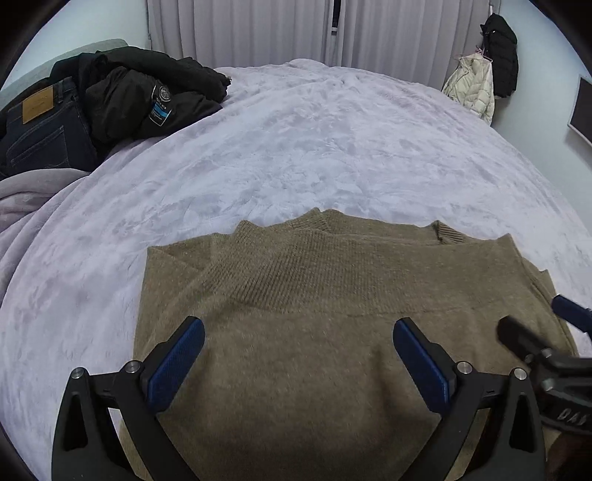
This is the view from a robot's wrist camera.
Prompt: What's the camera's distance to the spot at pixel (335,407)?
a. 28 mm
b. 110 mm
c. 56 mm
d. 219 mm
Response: b. 110 mm

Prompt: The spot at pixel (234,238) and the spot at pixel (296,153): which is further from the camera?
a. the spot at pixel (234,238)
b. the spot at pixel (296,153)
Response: b. the spot at pixel (296,153)

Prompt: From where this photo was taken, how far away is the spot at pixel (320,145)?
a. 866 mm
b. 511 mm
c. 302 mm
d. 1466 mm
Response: c. 302 mm

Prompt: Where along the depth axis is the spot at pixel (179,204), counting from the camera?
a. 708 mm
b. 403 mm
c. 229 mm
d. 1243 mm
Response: c. 229 mm

